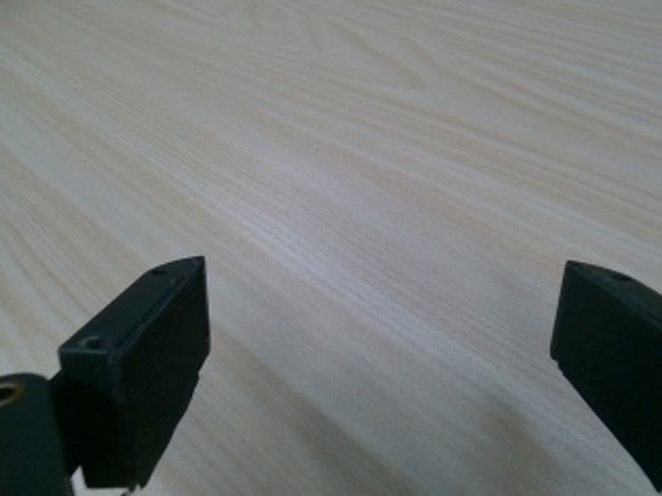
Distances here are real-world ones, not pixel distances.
The estimated distance from point (x=133, y=207) to point (x=509, y=451) is 15 cm.
As far as I can tell, point (x=509, y=451) is 11 cm from the camera.
Point (x=526, y=280) has a depth from the camera of 14 cm.
Seen from the camera, point (x=609, y=207) lies at a depth of 15 cm.
The 3D distance between point (x=526, y=280) and point (x=296, y=306) comes to 7 cm.
Between point (x=654, y=259) and point (x=609, y=207), the distance is 2 cm.
In this image, the depth of point (x=654, y=259) is roughly 14 cm.
Point (x=613, y=164) has a depth from the camera of 16 cm.
